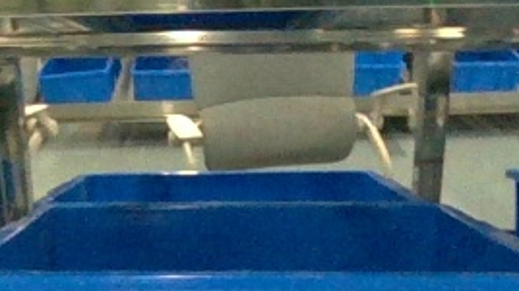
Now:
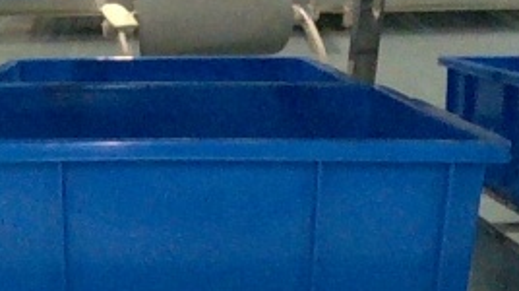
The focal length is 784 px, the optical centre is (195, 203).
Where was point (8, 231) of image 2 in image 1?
out of view
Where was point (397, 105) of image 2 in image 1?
[464, 229]
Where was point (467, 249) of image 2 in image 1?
out of view
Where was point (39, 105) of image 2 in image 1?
[105, 225]
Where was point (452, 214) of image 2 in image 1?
out of view
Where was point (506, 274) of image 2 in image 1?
out of view
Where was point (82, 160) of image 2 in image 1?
out of view
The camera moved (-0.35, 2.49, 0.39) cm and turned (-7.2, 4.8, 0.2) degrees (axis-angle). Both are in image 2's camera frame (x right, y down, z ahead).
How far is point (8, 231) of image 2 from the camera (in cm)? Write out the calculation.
In image 1: out of view, so can't triangulate
Depth by eye ≈ 58.6 cm
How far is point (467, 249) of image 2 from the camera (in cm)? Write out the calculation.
In image 1: out of view, so can't triangulate
Depth by eye ≈ 61.7 cm
